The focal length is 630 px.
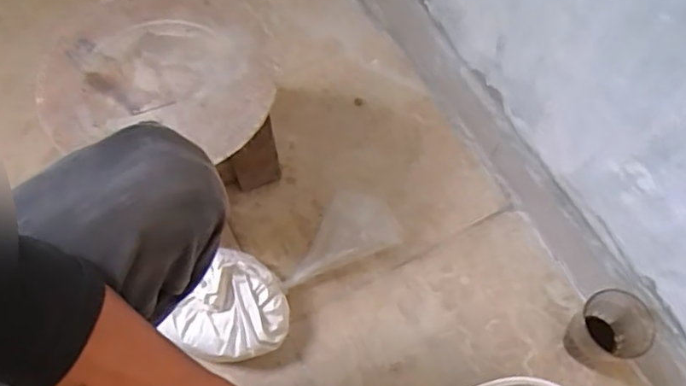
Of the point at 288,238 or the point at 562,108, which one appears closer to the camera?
the point at 562,108

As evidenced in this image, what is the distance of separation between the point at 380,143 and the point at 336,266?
0.17 meters

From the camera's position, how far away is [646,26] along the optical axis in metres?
0.49

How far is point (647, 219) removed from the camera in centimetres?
59.1

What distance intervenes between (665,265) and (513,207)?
196 millimetres

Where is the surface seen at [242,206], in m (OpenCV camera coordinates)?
(-0.121, 0.016, 0.755)

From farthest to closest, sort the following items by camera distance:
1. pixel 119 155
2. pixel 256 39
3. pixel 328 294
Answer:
1. pixel 328 294
2. pixel 256 39
3. pixel 119 155

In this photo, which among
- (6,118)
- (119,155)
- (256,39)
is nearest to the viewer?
(119,155)

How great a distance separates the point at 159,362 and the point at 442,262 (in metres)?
0.42

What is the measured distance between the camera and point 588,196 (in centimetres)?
65.0

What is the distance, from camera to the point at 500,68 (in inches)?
27.36

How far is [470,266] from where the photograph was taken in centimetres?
72.7

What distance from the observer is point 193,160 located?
0.42 meters

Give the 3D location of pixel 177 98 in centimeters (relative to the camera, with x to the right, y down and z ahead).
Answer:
(-16.7, -9.5, 62.6)

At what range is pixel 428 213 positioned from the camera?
741 mm

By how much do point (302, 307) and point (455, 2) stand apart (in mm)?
380

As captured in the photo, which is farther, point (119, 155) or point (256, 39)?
point (256, 39)

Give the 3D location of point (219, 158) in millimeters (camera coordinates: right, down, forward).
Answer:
(-117, -33, 594)

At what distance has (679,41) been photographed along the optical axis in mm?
474

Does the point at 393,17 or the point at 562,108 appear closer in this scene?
the point at 562,108

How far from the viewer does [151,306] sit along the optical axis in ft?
1.37

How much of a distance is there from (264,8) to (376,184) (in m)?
0.32

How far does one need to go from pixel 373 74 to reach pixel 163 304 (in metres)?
0.47
